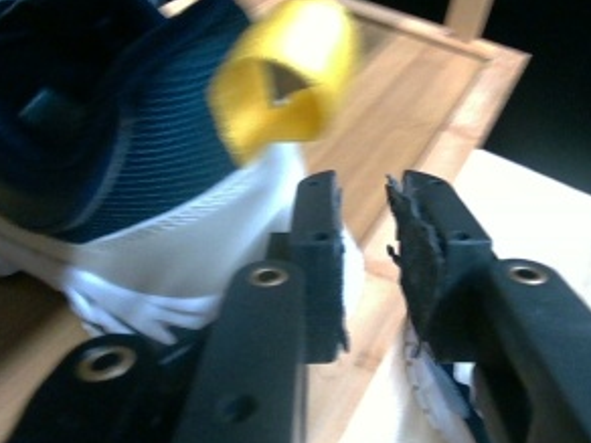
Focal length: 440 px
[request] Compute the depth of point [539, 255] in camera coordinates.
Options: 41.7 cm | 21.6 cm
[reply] 41.7 cm
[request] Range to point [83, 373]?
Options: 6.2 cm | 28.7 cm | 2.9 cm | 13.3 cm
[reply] 6.2 cm
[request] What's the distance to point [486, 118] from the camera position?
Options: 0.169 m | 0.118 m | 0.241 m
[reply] 0.241 m
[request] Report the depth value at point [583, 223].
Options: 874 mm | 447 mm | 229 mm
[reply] 447 mm
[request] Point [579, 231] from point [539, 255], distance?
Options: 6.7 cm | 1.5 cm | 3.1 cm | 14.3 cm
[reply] 6.7 cm
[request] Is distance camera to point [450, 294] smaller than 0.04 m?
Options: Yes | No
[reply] No
